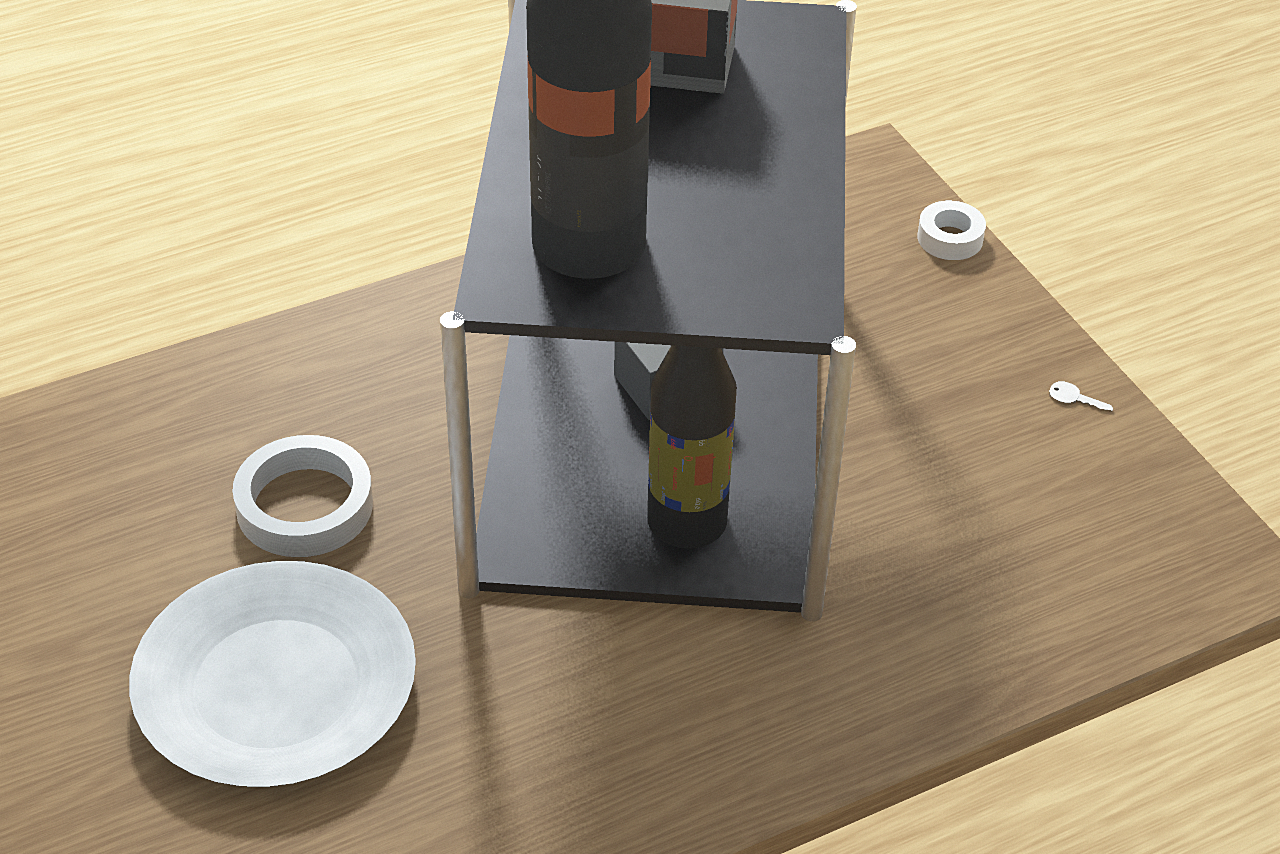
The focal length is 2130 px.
The plate @ (272, 673) and the spot at pixel (466, 212): which is further from the camera? Return JSON.

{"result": "spot at pixel (466, 212)"}

In this picture, how far from the camera is the key @ (1074, 396)? (Unit: m) Return JSON.

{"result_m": 1.70}

Is the spot at pixel (715, 518) in front of the spot at pixel (905, 207), as seen from the camera? Return JSON.

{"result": true}

Is the spot at pixel (756, 590) nearer the camera than the spot at pixel (268, 217) is? Return JSON.

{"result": true}

From the camera's point of view, is the spot at pixel (360, 618) more than 0.71 metres away? Return JSON.

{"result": true}

what depth is the spot at pixel (867, 541) at
(Unit: m) Return JSON.

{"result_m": 1.59}

